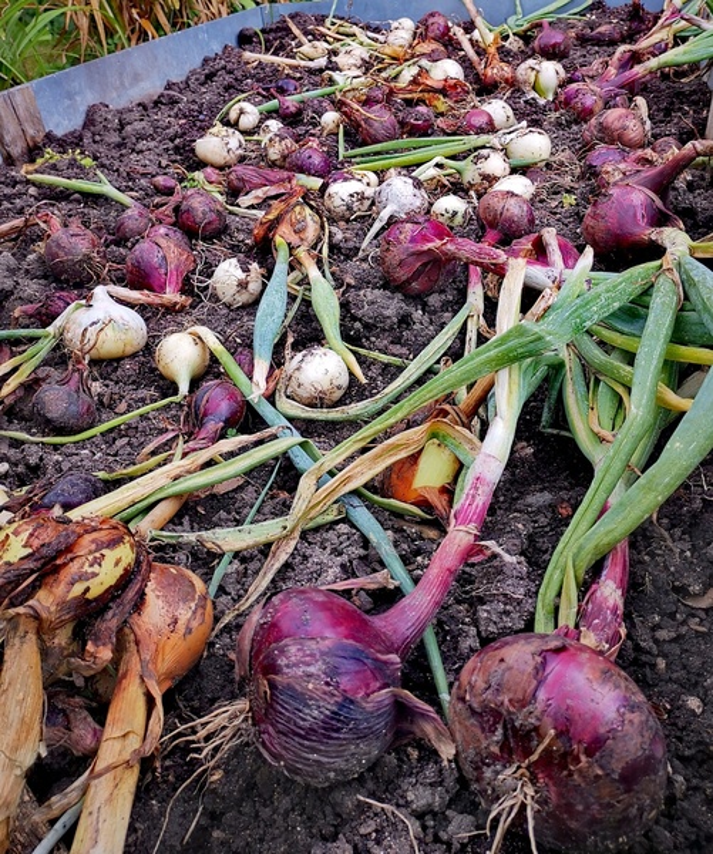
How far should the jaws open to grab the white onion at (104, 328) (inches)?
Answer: Approximately 2.3 in.
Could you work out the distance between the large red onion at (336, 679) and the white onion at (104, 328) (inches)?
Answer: Approximately 14.3 in.
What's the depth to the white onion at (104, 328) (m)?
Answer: Approximately 0.752 m.
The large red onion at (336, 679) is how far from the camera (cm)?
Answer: Approximately 49.0 cm.
